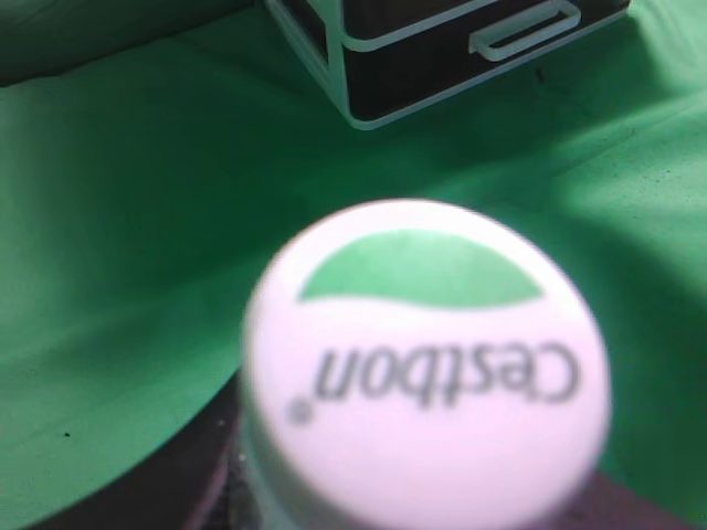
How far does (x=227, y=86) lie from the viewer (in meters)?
0.56

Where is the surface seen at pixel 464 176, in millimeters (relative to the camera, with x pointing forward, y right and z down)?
(487, 99, -63)

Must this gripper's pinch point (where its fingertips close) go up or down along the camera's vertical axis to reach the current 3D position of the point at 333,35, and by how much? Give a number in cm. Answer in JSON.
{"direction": "up", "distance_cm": 20.6}

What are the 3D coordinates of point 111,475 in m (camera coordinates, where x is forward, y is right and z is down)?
(0.375, -0.166, 0.156)

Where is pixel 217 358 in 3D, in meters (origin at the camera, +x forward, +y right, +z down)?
(0.413, -0.104, 0.084)

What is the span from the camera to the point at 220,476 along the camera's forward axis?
71 mm

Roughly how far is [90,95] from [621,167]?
52.2 cm

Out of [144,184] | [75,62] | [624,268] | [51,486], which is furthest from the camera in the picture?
[75,62]

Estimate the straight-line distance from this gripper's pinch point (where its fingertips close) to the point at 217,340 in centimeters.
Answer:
32.2

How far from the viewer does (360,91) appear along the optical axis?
48.2 cm

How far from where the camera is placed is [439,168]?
0.49 meters

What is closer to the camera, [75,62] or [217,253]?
[217,253]

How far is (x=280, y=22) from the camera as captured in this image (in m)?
0.60

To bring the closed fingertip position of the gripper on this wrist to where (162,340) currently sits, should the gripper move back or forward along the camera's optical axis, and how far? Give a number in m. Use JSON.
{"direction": "forward", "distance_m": 0.303}

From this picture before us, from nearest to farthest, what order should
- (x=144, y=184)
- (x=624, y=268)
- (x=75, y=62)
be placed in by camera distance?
1. (x=624, y=268)
2. (x=144, y=184)
3. (x=75, y=62)

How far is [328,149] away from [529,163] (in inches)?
7.24

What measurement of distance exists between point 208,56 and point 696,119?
48.7 centimetres

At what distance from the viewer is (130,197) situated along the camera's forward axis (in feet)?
1.63

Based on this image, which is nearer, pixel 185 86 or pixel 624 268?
pixel 624 268

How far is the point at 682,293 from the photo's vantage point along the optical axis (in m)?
0.42

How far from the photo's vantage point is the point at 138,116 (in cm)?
54.7

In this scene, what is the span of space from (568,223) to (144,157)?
38.9 centimetres

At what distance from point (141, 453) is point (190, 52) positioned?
0.41m

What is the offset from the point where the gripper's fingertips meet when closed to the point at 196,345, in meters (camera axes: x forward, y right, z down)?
(0.299, -0.124, 0.044)

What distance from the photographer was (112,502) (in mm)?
64

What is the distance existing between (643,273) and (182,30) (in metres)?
0.53
